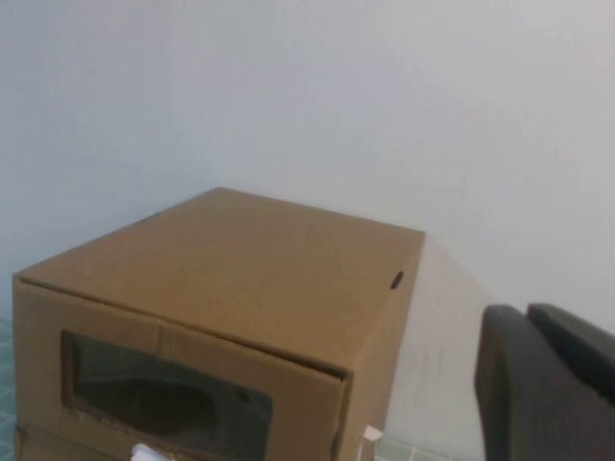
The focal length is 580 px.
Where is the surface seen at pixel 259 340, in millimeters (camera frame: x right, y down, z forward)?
(-29, 76, 423)

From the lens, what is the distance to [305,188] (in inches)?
28.10

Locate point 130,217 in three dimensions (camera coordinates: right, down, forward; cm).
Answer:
(-23.5, -2.7, 80.8)

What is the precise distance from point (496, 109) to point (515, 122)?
0.96 inches

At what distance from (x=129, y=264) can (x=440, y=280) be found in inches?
14.43

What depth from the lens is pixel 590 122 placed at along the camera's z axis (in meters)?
0.595

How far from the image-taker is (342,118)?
0.673 meters

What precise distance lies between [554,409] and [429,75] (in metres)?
0.600

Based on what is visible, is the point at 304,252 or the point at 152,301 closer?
the point at 152,301

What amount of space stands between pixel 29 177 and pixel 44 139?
66 millimetres

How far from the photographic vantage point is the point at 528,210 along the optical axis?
0.638 metres

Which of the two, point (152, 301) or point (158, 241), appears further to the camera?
point (158, 241)

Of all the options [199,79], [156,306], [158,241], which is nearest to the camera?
[156,306]

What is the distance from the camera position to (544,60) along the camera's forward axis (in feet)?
1.940

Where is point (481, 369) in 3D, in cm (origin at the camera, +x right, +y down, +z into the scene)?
(3.6, 2.7, 11.7)

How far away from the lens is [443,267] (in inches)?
27.03

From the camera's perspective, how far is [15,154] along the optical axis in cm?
83.7

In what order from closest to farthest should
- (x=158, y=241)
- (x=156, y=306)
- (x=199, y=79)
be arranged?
1. (x=156, y=306)
2. (x=158, y=241)
3. (x=199, y=79)

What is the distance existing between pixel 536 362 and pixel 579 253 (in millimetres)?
609

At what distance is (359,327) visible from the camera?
460 millimetres

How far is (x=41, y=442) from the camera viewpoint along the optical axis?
51.3 centimetres

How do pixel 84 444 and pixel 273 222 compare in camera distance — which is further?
pixel 273 222

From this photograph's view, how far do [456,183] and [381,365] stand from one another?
0.234 m
